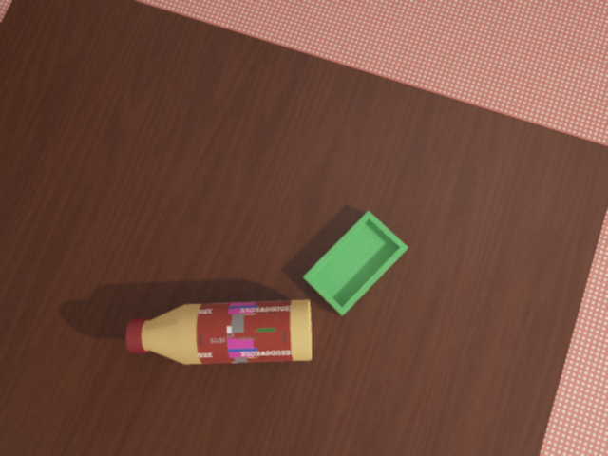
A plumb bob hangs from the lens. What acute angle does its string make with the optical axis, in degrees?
13 deg

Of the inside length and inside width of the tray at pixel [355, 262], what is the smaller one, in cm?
3.9 cm

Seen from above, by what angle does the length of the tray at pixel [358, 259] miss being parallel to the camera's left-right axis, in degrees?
45 deg

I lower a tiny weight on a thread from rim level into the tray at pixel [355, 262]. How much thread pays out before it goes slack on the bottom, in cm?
0.8 cm

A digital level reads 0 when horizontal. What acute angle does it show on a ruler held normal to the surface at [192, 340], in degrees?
75 deg

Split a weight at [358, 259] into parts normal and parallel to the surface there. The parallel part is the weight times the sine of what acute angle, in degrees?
0 deg

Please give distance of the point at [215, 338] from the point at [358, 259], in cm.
15.0 cm

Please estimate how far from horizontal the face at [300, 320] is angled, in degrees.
16 deg

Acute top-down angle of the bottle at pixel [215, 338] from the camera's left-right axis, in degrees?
2 deg

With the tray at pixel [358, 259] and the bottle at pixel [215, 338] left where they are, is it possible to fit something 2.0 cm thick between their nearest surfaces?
no

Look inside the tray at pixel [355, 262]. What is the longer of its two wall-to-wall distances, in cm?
7.6 cm

